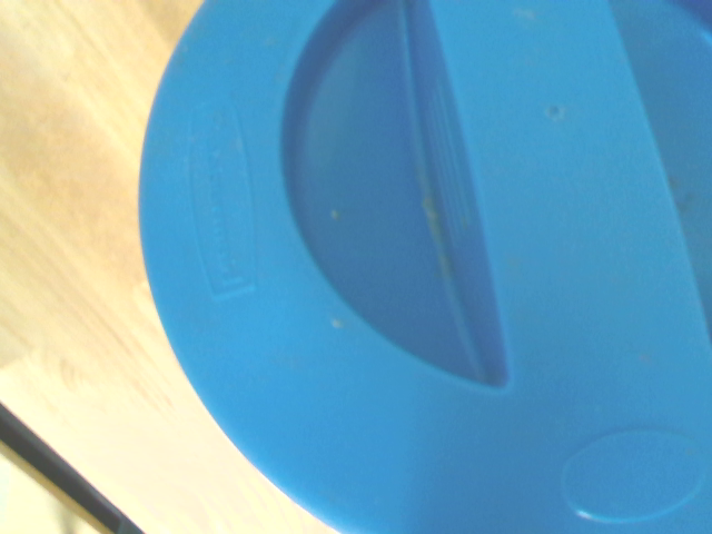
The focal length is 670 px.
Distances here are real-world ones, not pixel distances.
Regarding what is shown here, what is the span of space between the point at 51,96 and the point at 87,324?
0.118 metres

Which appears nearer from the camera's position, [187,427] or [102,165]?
[102,165]

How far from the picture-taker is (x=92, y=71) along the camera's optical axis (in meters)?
0.314

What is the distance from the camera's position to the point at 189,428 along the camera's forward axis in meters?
0.391

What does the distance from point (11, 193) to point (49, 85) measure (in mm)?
57

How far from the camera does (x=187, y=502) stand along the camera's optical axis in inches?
16.12

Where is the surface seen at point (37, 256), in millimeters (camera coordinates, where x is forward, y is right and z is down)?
(344, -162, -2)

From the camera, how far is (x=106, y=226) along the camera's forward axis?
0.339m

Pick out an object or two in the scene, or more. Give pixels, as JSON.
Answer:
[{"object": "blue lid", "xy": [445, 279]}]

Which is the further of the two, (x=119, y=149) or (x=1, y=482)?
(x=1, y=482)

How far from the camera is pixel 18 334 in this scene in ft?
1.178

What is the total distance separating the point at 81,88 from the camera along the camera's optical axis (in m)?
0.315

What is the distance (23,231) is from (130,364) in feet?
0.289

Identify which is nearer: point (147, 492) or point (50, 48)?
point (50, 48)

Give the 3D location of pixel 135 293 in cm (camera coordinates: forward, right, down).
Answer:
(35.4, -11.6, 1.7)

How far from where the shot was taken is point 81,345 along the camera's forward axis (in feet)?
1.191

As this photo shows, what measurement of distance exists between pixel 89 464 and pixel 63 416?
3.4 centimetres

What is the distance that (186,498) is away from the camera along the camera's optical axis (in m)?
0.409
